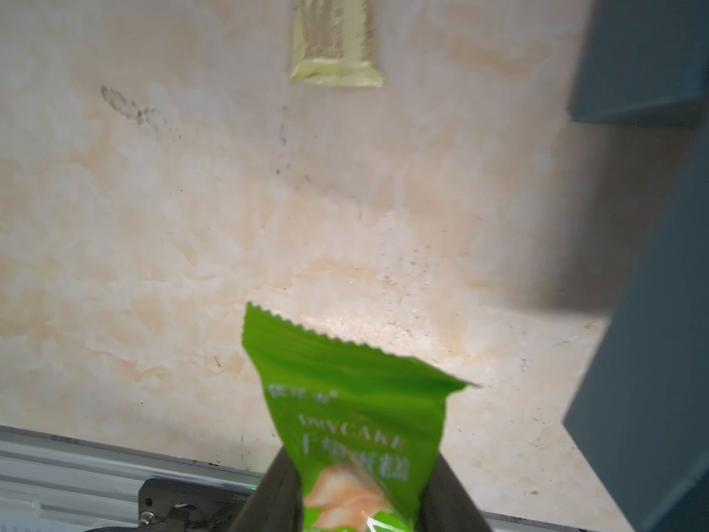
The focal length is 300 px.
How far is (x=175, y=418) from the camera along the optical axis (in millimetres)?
250

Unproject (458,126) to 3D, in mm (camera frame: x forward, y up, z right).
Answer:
(190, 81, 65)

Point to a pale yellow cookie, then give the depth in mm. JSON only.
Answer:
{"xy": [336, 46], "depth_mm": 165}

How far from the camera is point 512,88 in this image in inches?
7.31

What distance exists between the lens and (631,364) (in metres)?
0.147

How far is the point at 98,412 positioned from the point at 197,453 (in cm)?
9.0

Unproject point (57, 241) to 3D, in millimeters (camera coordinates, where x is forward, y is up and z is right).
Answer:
(203, 16, -207)

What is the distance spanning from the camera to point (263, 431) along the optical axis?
0.257 meters

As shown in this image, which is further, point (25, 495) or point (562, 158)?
point (25, 495)

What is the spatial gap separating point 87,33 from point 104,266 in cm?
13.2

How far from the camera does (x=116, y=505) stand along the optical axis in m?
0.275

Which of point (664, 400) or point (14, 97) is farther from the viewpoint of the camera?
point (14, 97)

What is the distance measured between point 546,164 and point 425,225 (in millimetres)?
84

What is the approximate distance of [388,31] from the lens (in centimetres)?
17.6

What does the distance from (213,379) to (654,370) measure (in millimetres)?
275

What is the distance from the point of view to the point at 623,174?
202mm

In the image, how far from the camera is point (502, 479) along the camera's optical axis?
28.0 cm
